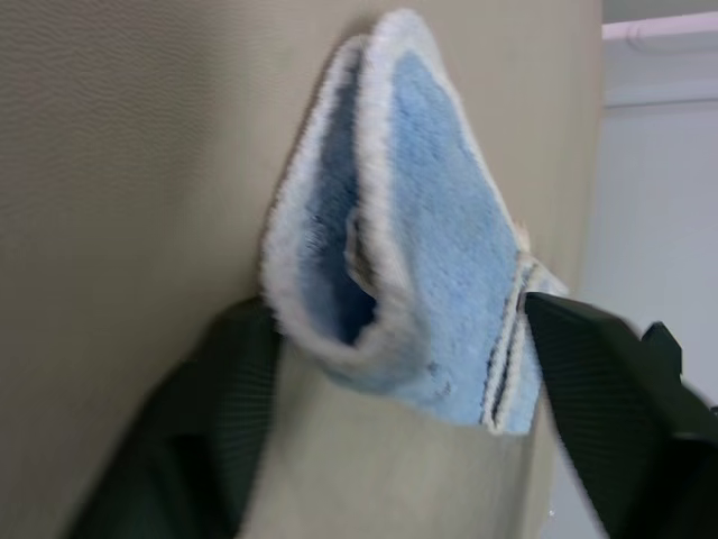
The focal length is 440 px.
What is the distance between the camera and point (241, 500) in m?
0.07

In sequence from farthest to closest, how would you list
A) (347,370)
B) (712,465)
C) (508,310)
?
(508,310) > (347,370) > (712,465)

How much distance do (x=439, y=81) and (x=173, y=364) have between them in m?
0.10

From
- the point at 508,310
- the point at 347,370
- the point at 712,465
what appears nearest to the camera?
the point at 712,465

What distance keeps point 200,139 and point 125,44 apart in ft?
0.06

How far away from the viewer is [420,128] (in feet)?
0.38

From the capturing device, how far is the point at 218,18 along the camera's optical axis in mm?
77

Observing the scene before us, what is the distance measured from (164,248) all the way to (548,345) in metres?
0.08

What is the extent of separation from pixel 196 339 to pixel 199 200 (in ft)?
0.08

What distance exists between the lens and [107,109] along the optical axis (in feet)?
0.21

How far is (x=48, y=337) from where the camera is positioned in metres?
0.06

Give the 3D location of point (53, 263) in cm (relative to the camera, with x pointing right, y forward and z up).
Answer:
(-4.3, 6.1, 0.1)

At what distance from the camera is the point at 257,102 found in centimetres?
8.5

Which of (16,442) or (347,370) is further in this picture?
(347,370)

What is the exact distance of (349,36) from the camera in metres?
0.10

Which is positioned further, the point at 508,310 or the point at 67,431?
the point at 508,310

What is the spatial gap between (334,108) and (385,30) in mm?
22

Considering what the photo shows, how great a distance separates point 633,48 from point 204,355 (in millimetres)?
1028

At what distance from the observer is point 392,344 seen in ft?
0.27

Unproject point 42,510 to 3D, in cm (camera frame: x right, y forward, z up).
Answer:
(-4.6, 6.3, -3.5)

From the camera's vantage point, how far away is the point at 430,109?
0.12 meters

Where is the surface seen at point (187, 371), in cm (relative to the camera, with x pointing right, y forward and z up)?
(-2.6, 6.8, -1.5)

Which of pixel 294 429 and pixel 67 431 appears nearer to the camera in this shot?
pixel 67 431
